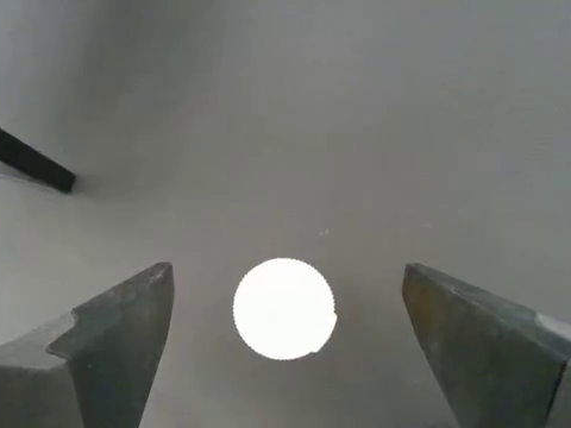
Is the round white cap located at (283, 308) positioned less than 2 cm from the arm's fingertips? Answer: Yes.
